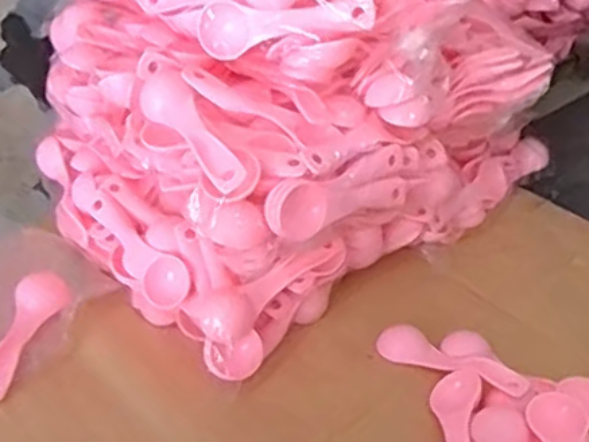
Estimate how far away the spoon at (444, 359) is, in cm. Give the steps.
Edge pixels: (377, 340), (531, 383)
True span parallel to the image plane ≈ 10.8 cm
Apparent span = √((531 − 377)² + (383 − 340)²) = 160 px
Focal length ≈ 760 px
Distance from the camera = focal length × true span / apparent span = 760 × 10.8 / 160 = 51.3 cm
